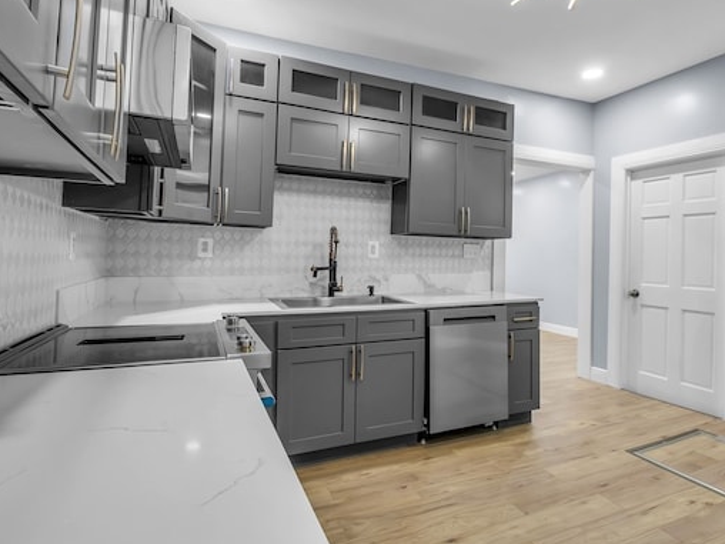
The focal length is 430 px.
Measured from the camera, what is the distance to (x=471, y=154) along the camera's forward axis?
3161mm

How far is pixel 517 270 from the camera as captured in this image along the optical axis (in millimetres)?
7340

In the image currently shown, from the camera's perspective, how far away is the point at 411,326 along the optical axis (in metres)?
2.66

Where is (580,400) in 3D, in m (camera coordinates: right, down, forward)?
(1.82, 1.07, 3.52)

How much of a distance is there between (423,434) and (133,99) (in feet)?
7.97

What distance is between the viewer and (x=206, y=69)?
2.18 m

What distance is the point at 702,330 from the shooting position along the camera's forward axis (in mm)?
3247

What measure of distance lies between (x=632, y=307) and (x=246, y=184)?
11.4ft

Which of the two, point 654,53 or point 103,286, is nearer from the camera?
point 103,286

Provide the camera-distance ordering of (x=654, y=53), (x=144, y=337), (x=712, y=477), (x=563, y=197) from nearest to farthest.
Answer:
(x=144, y=337)
(x=712, y=477)
(x=654, y=53)
(x=563, y=197)

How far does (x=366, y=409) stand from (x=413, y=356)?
1.40 feet

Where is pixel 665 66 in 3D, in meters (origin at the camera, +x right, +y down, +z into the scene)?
(2.44, -1.65, 3.27)

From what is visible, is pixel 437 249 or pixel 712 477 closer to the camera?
pixel 712 477

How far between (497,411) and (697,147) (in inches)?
102

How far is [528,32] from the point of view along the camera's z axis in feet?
9.42

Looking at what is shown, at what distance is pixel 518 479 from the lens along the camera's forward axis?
228cm

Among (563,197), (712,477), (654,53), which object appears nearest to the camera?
(712,477)

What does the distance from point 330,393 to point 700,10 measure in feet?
10.7

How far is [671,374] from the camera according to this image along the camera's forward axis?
11.4 feet

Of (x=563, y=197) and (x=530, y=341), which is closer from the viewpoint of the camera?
(x=530, y=341)

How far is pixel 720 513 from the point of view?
1947 mm

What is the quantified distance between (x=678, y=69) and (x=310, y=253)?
3317 mm

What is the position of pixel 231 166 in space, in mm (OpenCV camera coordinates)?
(-763, -624, 2545)
